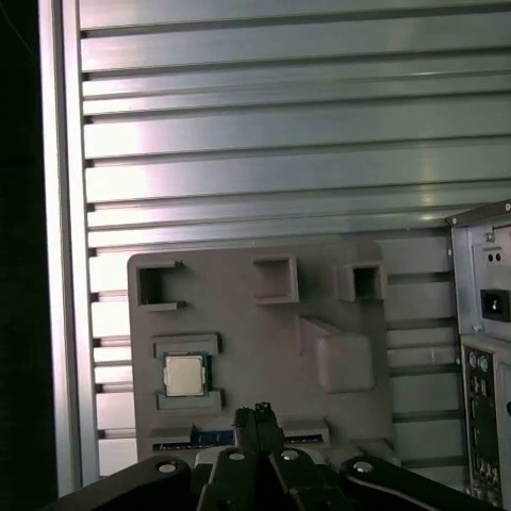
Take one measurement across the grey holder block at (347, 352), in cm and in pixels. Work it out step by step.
True size ≈ 2.9 cm
Opposite edges: (314, 355), (371, 351)
Apparent size = √((371 - 314)² + (355 - 351)²) = 57 px
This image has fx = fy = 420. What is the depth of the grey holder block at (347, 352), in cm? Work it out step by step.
Distance from the camera = focal length × true size / apparent size = 420 × 2.9 / 57 = 21.4 cm
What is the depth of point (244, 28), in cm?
38.0
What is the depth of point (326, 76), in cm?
37.7
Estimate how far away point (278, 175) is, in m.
0.374
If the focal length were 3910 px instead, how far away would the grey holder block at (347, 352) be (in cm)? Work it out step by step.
Distance from the camera = focal length × true size / apparent size = 3910 × 2.9 / 57 = 198.9 cm
